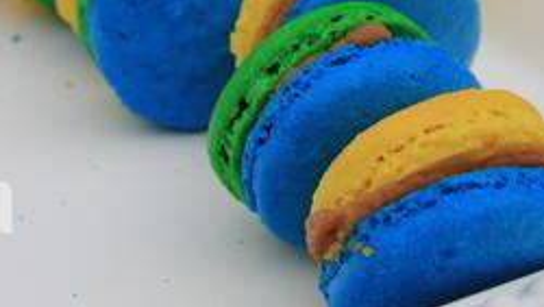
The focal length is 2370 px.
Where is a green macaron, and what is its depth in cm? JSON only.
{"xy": [281, 68], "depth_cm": 42.5}
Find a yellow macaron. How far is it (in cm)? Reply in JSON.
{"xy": [429, 157], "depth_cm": 39.1}
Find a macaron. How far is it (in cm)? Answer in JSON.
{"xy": [442, 207], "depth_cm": 38.6}
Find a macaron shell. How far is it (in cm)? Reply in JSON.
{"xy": [453, 244], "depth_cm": 38.5}
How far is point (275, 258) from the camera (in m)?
0.431
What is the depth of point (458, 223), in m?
0.384
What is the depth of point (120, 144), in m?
0.481
